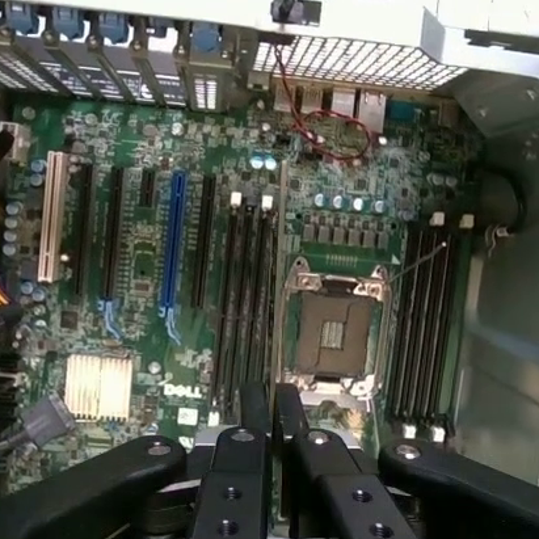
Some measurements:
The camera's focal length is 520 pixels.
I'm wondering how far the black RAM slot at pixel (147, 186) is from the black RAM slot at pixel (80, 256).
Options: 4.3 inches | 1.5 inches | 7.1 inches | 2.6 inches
2.6 inches
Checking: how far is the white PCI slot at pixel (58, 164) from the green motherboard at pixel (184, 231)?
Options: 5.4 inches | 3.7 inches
3.7 inches
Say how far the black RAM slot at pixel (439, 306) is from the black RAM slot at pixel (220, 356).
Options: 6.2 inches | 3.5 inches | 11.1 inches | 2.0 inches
6.2 inches
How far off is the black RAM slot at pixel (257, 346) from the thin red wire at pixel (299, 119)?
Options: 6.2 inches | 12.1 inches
6.2 inches
